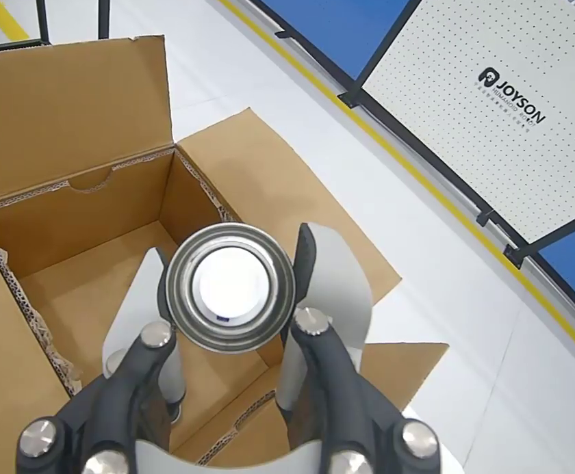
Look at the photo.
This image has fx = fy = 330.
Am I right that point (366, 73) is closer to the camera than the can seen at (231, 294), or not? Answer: No.
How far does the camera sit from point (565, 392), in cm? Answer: 169.1
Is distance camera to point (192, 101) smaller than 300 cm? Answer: Yes.
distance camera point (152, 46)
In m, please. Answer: 0.325
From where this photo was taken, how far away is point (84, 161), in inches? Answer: 12.8
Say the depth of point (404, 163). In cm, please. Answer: 221.4
